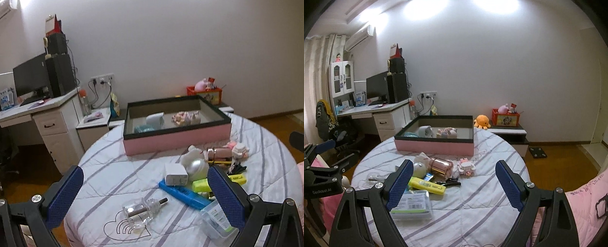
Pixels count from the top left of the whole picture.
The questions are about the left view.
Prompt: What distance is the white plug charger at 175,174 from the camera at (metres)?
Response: 0.241

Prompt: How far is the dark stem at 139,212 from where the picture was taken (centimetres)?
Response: 20.3

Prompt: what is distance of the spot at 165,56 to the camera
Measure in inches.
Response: 53.5

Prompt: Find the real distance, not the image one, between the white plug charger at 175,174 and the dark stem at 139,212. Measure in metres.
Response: 0.088

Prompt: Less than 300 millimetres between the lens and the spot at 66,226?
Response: Yes.

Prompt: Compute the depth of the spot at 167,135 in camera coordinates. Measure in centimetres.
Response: 34.2

